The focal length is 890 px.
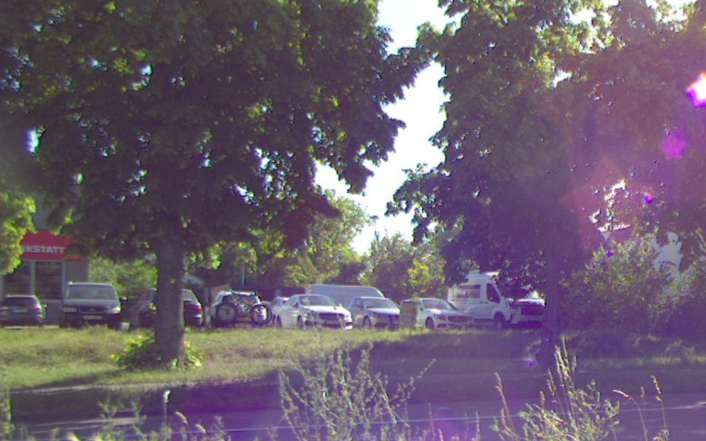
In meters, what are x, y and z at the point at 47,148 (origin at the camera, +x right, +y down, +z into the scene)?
(-6.23, -1.41, 21.20)

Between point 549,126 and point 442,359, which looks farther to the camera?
point 442,359

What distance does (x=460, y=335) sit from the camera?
29607 mm

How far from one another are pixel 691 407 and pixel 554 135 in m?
8.49

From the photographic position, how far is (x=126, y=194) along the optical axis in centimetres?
2213

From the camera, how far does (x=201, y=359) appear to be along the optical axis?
879 inches

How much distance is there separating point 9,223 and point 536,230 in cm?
1316

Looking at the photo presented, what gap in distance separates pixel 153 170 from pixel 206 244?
2.61 m

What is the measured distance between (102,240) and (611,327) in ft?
59.7

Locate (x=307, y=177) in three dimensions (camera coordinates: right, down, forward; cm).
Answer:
(-99, -100, 2269)

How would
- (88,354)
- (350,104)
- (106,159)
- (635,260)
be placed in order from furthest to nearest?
(635,260) > (88,354) > (106,159) > (350,104)

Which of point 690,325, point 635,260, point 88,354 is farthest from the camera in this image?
point 635,260

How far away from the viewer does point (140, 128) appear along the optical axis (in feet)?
71.7

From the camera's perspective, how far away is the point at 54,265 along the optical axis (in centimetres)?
6271

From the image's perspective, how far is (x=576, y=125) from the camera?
22.4 m

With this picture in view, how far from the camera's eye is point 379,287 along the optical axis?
56.3 m

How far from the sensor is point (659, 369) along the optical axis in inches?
863

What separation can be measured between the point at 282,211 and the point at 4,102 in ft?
19.9

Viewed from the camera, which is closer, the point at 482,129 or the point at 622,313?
the point at 482,129

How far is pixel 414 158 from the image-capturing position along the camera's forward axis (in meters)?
24.8

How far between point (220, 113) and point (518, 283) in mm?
15425

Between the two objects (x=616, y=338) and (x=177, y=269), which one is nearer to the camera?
(x=177, y=269)

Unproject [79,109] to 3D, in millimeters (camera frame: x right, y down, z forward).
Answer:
(-6141, -2410, 23281)
